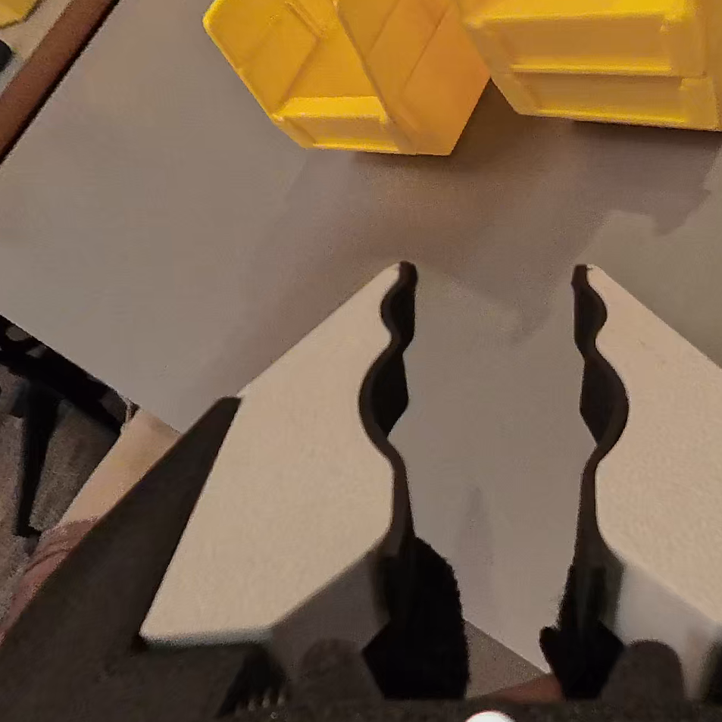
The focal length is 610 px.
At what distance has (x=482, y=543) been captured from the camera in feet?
0.74

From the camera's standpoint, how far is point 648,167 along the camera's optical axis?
0.24 m

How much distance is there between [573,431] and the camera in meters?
0.22

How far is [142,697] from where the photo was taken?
65 mm

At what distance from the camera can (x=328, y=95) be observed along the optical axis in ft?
1.18

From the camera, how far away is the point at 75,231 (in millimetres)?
586

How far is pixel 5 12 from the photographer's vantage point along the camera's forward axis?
91.2 cm

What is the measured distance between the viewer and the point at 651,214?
230mm

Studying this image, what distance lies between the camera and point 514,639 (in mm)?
205

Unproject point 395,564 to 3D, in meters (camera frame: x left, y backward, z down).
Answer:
(-0.006, -0.074, 0.024)

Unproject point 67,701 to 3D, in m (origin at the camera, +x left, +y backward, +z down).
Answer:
(0.025, -0.066, 0.031)
